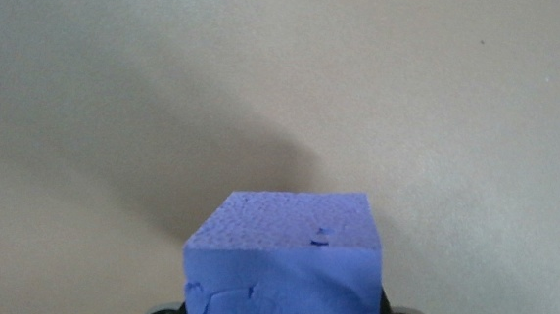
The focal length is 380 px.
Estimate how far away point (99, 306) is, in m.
0.22
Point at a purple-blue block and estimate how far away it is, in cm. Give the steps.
Location: (284, 266)
Opposite edges: (185, 288), (381, 288)
Size in the image = 381 - 185 = 196 px
Actual size ~ 5.8 cm
Depth = focal length * actual size / size in the image = 380 * 5.8 / 196 = 11.2 cm
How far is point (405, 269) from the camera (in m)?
0.23
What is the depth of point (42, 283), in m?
0.21
